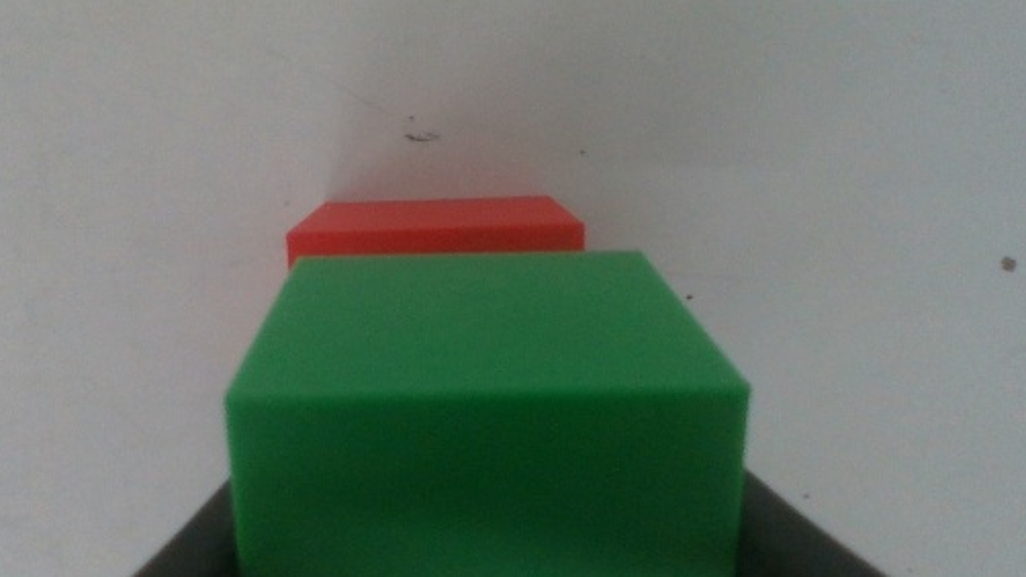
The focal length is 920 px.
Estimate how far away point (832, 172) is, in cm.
19.8
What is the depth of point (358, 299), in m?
0.132
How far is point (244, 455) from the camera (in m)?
0.097
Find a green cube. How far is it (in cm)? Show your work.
Pixel: (487, 402)
Opposite edges: (231, 460), (740, 460)
Size in the image = 740 - 231 = 509 px
Real size ≈ 5.4 cm
Depth = focal length · real size / size in the image = 920 · 5.4 / 509 = 9.8 cm
